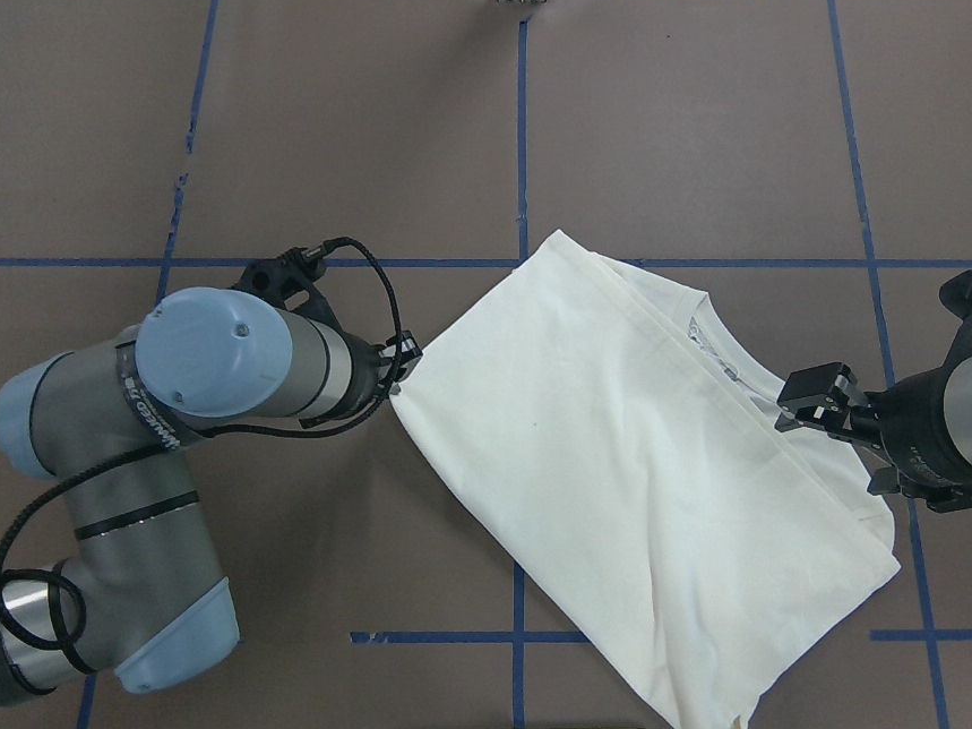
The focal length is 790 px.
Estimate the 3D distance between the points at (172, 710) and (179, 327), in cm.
45.8
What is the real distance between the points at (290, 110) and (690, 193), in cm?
49.9
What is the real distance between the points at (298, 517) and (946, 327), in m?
0.72
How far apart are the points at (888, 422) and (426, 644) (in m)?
0.47
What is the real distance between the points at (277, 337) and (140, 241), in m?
0.53
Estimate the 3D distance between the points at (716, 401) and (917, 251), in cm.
30.6
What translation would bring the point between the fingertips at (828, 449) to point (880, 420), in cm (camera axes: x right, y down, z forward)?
-0.9, -3.3, -11.8
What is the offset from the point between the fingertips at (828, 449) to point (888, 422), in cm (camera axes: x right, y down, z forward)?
-0.8, -3.2, -12.9
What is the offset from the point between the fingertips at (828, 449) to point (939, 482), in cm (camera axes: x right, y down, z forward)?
2.0, 0.5, -13.7
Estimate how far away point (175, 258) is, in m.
0.90
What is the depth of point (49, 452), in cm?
49.1
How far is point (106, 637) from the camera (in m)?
0.48
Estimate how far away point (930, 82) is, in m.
0.99
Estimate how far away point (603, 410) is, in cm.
83.0
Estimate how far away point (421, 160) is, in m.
0.94
